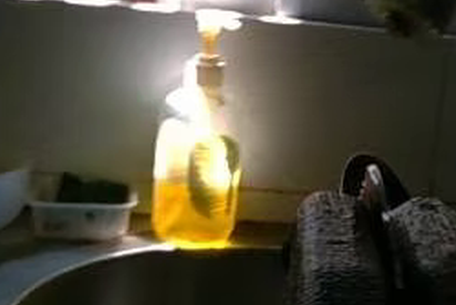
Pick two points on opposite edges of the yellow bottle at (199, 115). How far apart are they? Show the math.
Actual size ≈ 20.7 cm
Edge pixels: (193, 247), (204, 12)
Size in the image = √((204 − 193)² + (247 − 12)²) = 235 px
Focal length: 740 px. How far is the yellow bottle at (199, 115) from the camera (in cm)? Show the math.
Distance = focal length × actual size / size in the image = 740 × 20.7 / 235 = 65.2 cm
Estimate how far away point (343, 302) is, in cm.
7.2
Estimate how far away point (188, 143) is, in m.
0.630
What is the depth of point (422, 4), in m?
0.444
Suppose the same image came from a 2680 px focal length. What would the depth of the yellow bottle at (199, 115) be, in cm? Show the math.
Distance = focal length × actual size / size in the image = 2680 × 20.7 / 235 = 236.1 cm
